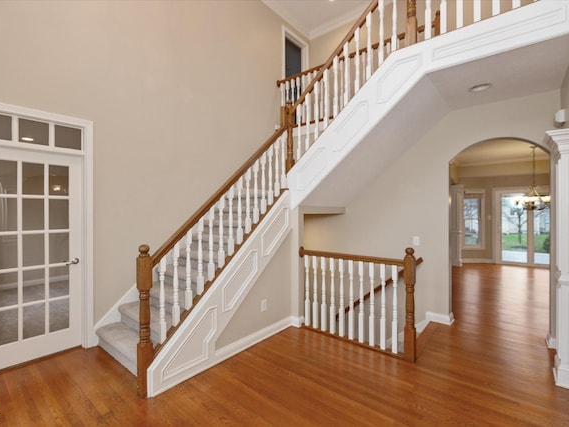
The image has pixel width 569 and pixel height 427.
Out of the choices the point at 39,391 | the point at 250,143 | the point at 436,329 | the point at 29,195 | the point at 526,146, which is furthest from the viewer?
the point at 526,146

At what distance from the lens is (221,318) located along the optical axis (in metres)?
2.80

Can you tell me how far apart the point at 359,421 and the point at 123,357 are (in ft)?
6.90

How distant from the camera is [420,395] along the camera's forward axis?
232cm

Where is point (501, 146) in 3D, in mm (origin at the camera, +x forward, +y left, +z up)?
(6983, -5062, 1570)

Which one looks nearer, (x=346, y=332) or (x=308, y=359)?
(x=308, y=359)

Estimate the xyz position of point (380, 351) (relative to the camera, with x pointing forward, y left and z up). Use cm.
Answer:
(301, -98, -141)

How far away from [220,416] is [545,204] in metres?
9.66

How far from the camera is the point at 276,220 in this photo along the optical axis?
351cm

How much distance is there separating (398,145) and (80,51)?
390 cm

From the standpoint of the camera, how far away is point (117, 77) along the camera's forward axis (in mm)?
3217

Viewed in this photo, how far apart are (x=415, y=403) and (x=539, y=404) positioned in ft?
3.02

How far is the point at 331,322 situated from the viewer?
11.3 ft

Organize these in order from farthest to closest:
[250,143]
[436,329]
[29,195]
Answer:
[250,143] > [436,329] > [29,195]

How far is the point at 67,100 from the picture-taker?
283 centimetres

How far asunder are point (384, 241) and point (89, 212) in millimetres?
3962

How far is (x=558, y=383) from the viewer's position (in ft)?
8.12

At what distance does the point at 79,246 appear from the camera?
2.97 meters

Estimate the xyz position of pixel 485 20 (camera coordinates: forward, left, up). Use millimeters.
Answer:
(2593, -1744, 1682)

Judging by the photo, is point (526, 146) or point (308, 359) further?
point (526, 146)

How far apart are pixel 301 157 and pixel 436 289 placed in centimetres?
260

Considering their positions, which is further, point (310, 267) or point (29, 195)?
point (310, 267)

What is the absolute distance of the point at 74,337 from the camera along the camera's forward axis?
2940 millimetres
